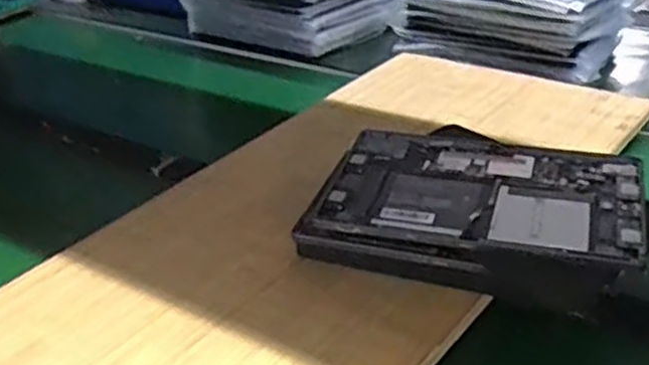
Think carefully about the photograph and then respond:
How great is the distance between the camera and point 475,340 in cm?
58.4

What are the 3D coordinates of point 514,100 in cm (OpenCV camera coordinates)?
(22.3, -9.5, 89.8)

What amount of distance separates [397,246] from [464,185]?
9.4 centimetres

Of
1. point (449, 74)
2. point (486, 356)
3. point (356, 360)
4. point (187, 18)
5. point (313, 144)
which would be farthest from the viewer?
point (187, 18)

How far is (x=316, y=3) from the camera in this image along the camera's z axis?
1.072 metres

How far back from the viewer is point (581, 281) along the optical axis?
0.556m

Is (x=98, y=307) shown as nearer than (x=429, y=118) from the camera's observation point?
Yes

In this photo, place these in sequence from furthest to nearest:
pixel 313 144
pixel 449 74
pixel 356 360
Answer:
pixel 449 74
pixel 313 144
pixel 356 360

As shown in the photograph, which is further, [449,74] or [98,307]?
[449,74]

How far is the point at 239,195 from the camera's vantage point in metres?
0.738

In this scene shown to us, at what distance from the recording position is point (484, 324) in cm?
58.2

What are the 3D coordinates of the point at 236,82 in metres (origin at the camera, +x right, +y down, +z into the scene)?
(-0.137, -0.153, 1.185)

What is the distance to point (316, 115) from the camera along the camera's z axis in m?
0.895

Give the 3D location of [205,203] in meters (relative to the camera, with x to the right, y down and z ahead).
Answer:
(-0.116, 0.021, 0.730)

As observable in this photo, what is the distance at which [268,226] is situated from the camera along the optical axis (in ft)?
2.241

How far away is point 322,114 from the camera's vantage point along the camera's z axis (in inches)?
35.23

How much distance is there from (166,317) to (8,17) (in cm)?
106.2

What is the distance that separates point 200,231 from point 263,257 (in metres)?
0.075

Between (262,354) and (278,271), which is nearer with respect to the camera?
(262,354)

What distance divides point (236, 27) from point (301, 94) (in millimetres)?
146

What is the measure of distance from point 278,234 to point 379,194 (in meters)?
0.101

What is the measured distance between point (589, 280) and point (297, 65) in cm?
67.6

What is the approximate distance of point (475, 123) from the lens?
0.862m
